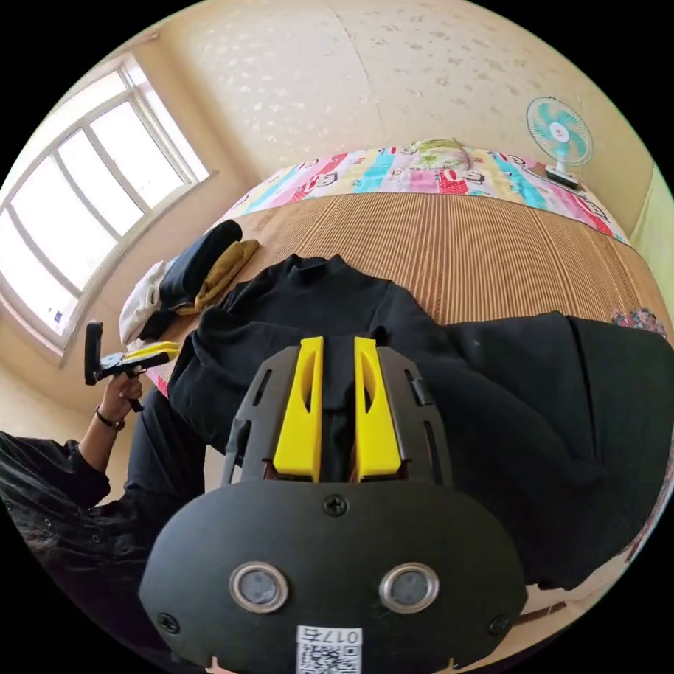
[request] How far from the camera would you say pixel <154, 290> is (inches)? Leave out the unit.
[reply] 19.2
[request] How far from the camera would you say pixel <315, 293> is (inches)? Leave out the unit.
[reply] 15.4
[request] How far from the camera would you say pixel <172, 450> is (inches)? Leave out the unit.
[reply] 14.5
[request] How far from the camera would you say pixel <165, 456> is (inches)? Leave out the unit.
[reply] 13.6
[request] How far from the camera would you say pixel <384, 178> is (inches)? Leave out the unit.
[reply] 27.0
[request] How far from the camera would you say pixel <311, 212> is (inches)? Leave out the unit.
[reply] 25.5
